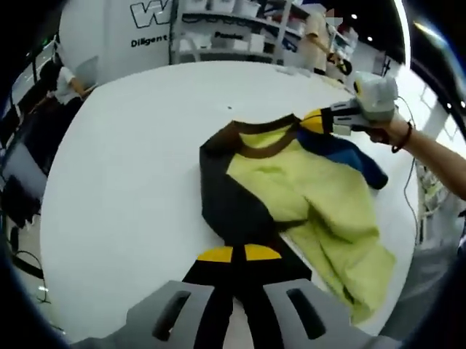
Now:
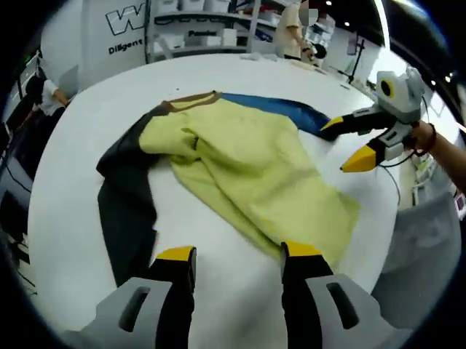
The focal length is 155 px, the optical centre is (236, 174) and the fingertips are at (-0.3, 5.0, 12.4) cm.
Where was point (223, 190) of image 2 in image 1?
[324, 251]
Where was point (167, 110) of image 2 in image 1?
[237, 145]
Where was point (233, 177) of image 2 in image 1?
[331, 239]
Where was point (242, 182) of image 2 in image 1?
[338, 246]
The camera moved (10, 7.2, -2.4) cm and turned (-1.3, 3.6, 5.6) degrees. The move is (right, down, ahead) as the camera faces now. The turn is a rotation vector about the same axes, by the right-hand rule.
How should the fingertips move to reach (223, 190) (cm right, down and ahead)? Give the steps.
Same point in image 1: (324, 251)
Lens distortion: too large to triangulate
Depth ≈ 17.2 cm
Right of the camera = (x - centre x) × depth / focal length = (223 - 236) × 17.2 / 155 = -1.4 cm
Down from the camera = (y - centre y) × depth / focal length = (190 - 174) × 17.2 / 155 = 1.8 cm
From the fingertips = (right, down, depth) - fingertips = (-1.4, 1.8, 17.2) - (-0.3, 5.0, 12.4) = (-1.1, -3.2, 4.8) cm
Would the fingertips close on that exact spot? no
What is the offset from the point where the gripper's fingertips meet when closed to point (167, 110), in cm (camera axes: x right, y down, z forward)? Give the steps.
Same point in image 1: (237, 145)
Lens distortion: too large to triangulate
Depth ≈ 26.0 cm
Right of the camera ≈ -13.2 cm
Down from the camera ≈ -12.4 cm
From the fingertips = (right, down, depth) - fingertips = (-13.2, -12.4, 26.0) - (-0.3, 5.0, 12.4) = (-12.9, -17.4, 13.6) cm
Would the fingertips close on that exact spot? no
